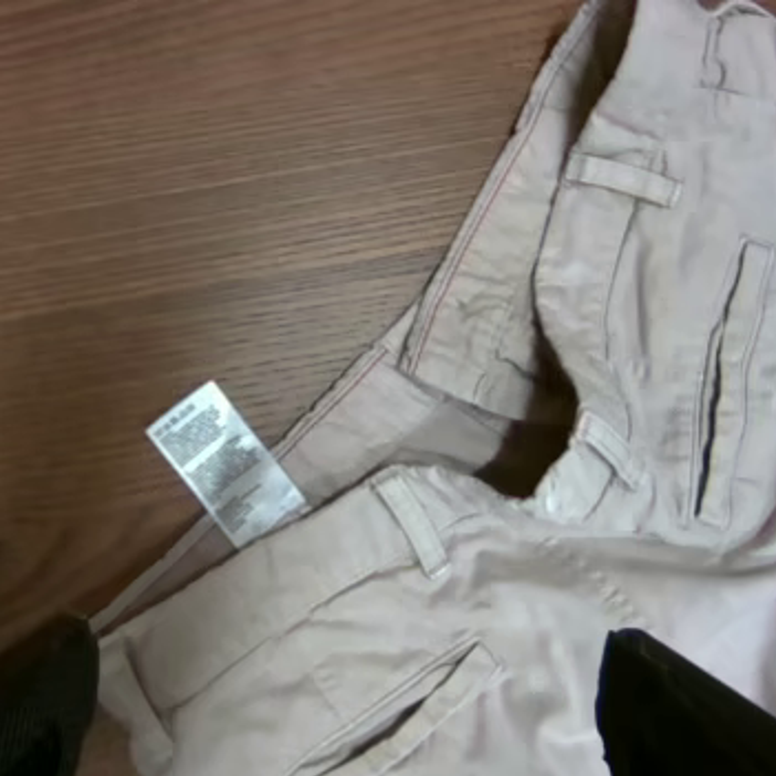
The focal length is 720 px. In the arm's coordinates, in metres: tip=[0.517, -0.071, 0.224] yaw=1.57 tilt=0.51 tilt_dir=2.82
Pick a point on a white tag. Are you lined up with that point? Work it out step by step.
White tag: at (219, 456)
Going straight down, the gripper lands at: (258, 489)
Offset right in the image ≈ -0.017 m
Offset up in the image ≈ 0.015 m
Image right, in the arm's axes = (cos(yaw), sin(yaw)) = (cos(1.57), sin(1.57)) = (0.001, 1.000)
Image up, in the arm's axes = (-sin(yaw), cos(yaw)) = (-1.000, 0.001)
Move = offset right × image right + offset up × image up = -0.017 × (0.001, 1.000) + 0.015 × (-1.000, 0.001) = (-0.015, -0.017) m
New position = tip + move = (0.517, -0.071) + (-0.015, -0.017) = (0.502, -0.088) m
Distance to move = √((-0.015)² + (-0.017)²) = 0.023 m
Lined up (within 0.02 m)? 0.023 ≥ 0.02, so no
